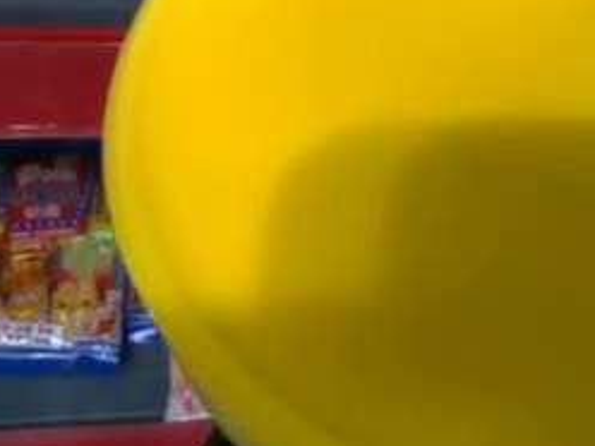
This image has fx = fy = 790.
**Work out how far the point at 1,116 is from the point at 135,341. Measure in cm.**
39.9 centimetres

**How far off is the point at 1,116 from whoever took this picture (cm)?**
31.6 centimetres

**Quick one: depth of the point at 171,392 (cm)?**
67.1 centimetres

**Range to the point at 121,411 (cm)?**
66.3 centimetres

**How far back from the lens is the point at 164,389 (cm)?**
66.9 centimetres

**Tell me the distance from the viewpoint to the point at 135,341. Measure in cm.**
69.0 centimetres

**In this picture, how far from the camera is the point at 92,322 (cm)?**
67.8 centimetres

